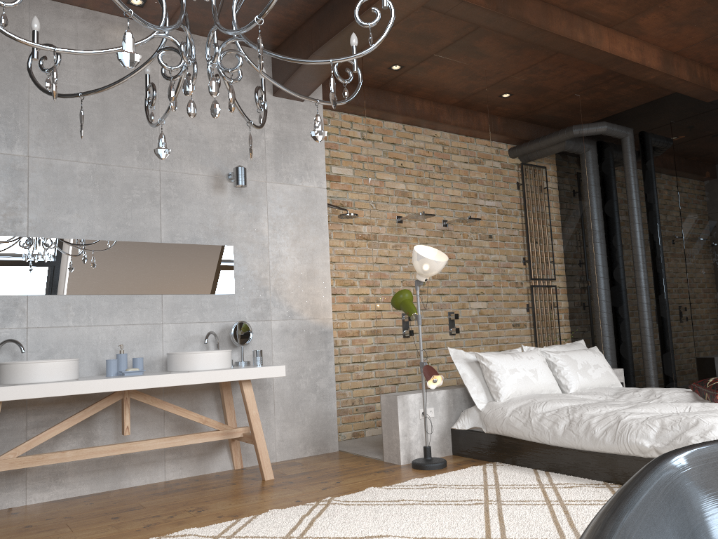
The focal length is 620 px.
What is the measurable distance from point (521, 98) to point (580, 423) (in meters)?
3.42

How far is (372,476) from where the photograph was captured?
4.17m

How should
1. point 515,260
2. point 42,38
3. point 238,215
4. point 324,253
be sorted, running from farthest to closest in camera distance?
point 515,260 > point 324,253 > point 238,215 > point 42,38

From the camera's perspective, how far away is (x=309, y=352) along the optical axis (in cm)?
513

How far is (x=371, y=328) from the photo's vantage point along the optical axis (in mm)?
6031

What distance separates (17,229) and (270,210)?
6.03 feet

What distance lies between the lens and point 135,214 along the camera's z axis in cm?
447

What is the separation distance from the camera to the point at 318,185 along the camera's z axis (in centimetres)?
537

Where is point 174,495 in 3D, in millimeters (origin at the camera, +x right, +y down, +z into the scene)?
(-1166, 1427, 3925)

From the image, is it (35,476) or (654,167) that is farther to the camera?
(654,167)

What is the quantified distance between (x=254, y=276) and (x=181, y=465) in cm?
150

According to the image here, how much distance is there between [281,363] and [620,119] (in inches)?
194

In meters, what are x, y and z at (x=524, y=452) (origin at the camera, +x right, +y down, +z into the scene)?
(1.12, 1.23, 4.19)

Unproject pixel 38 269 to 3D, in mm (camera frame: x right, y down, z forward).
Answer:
(-2097, 2, 4065)

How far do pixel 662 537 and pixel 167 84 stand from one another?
14.5 ft

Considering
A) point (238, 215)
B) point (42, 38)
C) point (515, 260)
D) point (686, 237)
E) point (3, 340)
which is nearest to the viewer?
point (3, 340)

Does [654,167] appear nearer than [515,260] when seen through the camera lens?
No

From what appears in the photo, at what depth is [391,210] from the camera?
498cm

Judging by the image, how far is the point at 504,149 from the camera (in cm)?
584

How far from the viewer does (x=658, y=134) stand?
22.4 feet

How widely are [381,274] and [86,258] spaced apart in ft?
6.99

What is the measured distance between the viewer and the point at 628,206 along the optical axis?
6827 mm

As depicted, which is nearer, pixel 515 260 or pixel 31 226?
pixel 31 226
